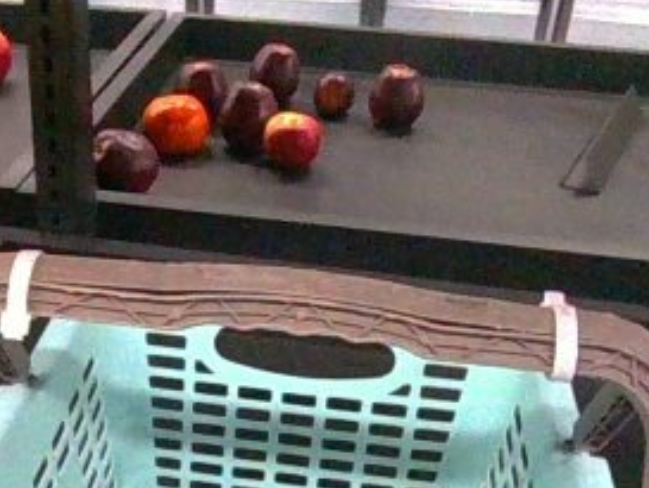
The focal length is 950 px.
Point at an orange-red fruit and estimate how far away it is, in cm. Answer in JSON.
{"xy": [177, 122], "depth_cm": 126.8}
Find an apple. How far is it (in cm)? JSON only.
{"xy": [250, 105], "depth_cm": 130.4}
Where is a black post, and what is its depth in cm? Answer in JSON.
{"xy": [60, 122], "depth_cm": 83.1}
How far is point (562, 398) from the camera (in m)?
0.477
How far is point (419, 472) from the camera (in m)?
0.592
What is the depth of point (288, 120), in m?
1.242
